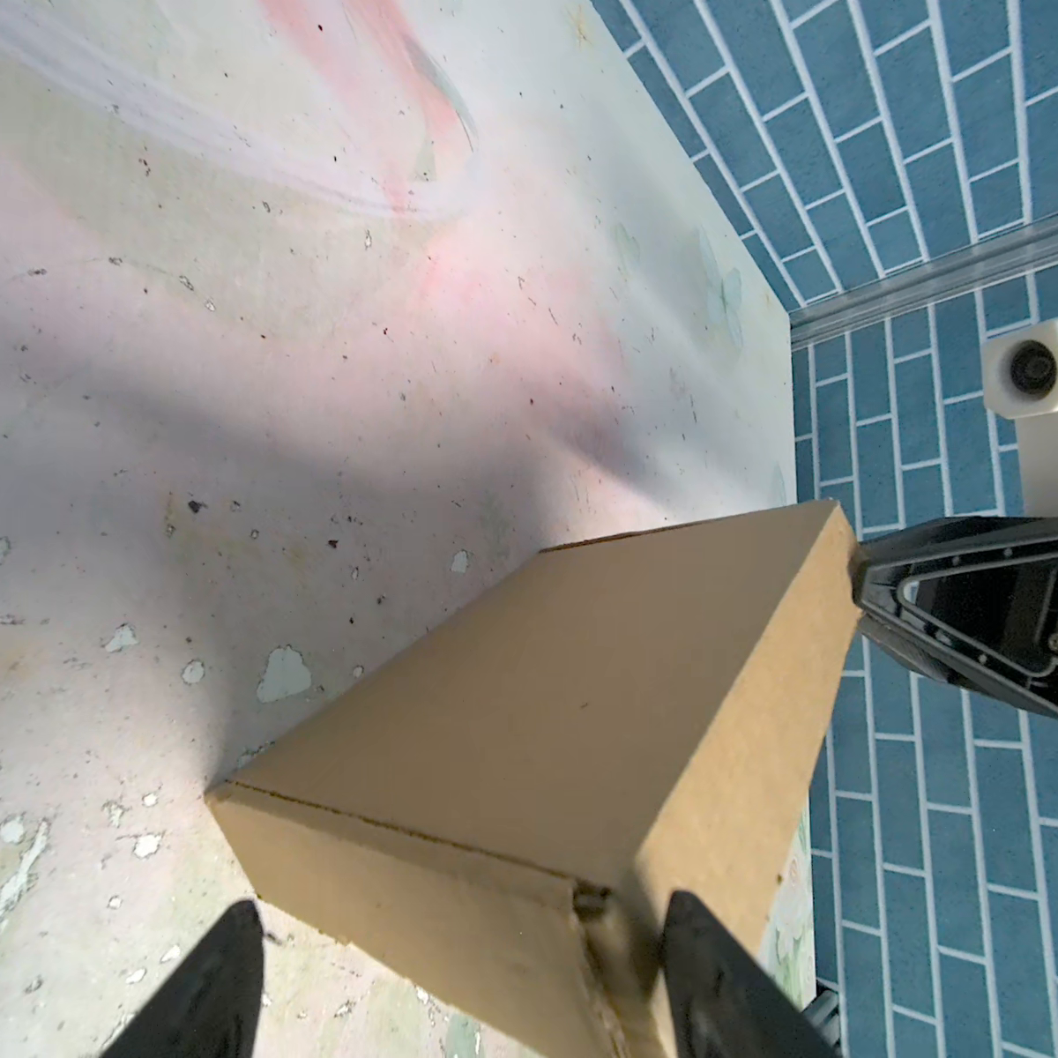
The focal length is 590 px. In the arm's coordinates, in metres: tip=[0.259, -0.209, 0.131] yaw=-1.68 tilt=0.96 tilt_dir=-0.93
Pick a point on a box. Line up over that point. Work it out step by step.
Box: at (564, 765)
Going straight down, the gripper lands at: (149, 802)
Offset right in the image ≈ 0.035 m
Offset up in the image ≈ 0.018 m
Image right, in the arm's axes = (cos(yaw), sin(yaw)) = (cos(-1.68), sin(-1.68)) = (-0.109, -0.994)
Image up, in the arm's axes = (-sin(yaw), cos(yaw)) = (0.994, -0.109)
Move = offset right × image right + offset up × image up = 0.035 × (-0.109, -0.994) + 0.018 × (0.994, -0.109) = (0.014, -0.037) m
Target = tip + move = (0.259, -0.209) + (0.014, -0.037) = (0.273, -0.246) m
Length of the move = √(0.014² + (-0.037)²) = 0.040 m
Lined up before moving (within 0.02 m)? 0.040 ≥ 0.02, so no
